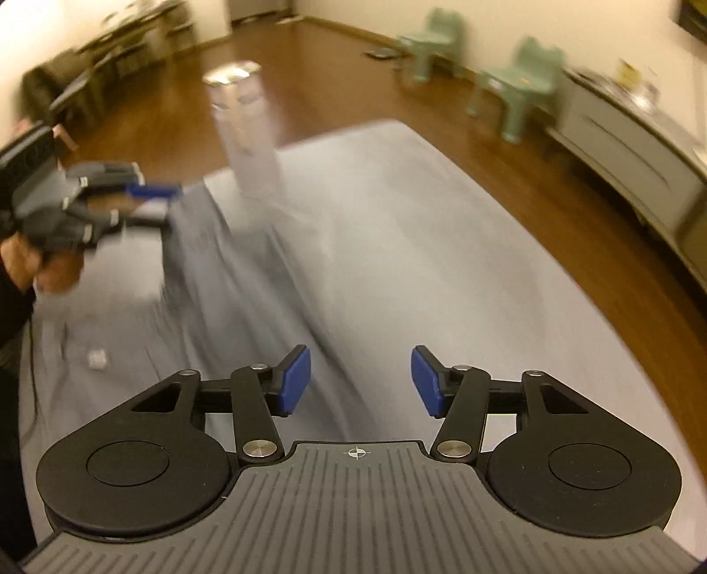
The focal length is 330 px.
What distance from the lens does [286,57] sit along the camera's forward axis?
2.288 m

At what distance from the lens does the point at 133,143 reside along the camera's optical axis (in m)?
1.677

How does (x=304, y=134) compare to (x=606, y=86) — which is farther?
(x=304, y=134)

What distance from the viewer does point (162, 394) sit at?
73 mm

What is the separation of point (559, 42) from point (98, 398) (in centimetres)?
190.7

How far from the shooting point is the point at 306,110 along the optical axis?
64.87 inches

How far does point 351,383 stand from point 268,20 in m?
4.965

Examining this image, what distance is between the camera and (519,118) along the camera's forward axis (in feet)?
4.020

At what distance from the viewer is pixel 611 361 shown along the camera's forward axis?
0.251m

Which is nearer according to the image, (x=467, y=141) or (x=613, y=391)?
(x=613, y=391)

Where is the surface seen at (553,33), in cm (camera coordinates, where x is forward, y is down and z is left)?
(101.6, -116.3, -93.0)

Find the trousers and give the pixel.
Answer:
(212, 283)

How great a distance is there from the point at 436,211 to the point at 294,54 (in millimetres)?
2722

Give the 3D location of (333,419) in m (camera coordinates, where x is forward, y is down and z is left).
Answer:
(0.253, 0.114, 0.019)

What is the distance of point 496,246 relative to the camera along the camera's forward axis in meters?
0.351

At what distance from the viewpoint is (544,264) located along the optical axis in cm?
32.9

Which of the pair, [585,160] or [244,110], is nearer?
[244,110]

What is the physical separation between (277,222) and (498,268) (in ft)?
0.863
